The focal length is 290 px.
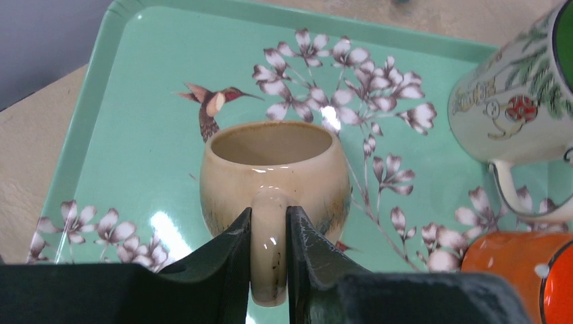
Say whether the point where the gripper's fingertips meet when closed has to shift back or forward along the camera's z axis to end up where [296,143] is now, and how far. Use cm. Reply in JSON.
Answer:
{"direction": "forward", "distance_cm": 7.0}

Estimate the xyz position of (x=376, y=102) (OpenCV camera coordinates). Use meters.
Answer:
(0.081, -0.059, 0.275)

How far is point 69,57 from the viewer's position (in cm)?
28.6

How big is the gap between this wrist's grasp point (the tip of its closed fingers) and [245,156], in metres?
0.079

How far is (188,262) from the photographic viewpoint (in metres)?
0.080

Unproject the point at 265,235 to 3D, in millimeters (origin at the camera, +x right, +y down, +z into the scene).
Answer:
(-10, 29, 119)

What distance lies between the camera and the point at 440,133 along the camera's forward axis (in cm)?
27.2

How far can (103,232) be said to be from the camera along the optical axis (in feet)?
0.818

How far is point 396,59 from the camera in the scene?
0.284 m

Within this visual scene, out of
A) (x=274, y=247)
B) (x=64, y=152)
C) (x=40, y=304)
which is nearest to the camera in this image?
(x=40, y=304)

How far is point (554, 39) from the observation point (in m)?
0.171

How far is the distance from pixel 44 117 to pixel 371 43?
32.1 centimetres

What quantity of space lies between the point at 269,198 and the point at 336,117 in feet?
0.520

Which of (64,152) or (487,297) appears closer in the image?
(487,297)

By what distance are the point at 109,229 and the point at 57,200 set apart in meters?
0.048

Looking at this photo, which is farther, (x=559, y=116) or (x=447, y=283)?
(x=559, y=116)

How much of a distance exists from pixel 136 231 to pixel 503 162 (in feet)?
1.053

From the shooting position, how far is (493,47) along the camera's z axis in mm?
277

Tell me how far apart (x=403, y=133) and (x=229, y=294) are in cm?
23.5

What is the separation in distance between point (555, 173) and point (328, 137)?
0.229 metres

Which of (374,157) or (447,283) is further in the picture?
(374,157)

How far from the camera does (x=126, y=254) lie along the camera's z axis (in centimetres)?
24.7

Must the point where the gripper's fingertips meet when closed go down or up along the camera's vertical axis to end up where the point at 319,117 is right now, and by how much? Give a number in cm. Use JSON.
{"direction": "up", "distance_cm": 6.9}

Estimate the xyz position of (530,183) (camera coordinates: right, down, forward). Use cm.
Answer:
(22.4, 1.7, 26.8)

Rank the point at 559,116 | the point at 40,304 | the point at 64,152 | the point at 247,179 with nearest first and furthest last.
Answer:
the point at 40,304, the point at 247,179, the point at 559,116, the point at 64,152

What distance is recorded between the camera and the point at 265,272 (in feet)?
0.382

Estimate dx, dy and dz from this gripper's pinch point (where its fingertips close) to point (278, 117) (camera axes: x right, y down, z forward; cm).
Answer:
(-0.4, -6.9, 12.2)
